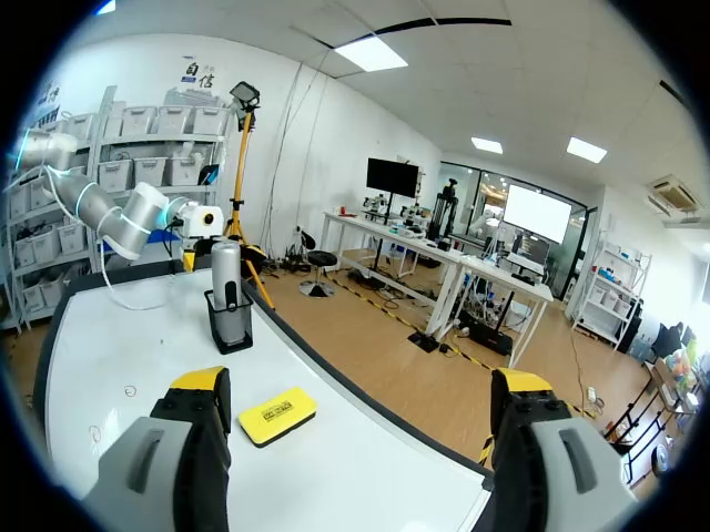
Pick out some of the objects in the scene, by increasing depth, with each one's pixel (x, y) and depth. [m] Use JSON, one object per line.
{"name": "yellow whiteboard eraser", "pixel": [264, 423], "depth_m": 0.234}
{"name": "white storage bin", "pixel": [212, 121], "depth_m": 1.242}
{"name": "white storage bin", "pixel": [184, 171], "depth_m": 1.287}
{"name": "white projection screen", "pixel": [546, 216], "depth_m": 1.464}
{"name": "black stool", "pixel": [320, 259], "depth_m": 2.094}
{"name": "black monitor", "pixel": [399, 178], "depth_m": 2.359}

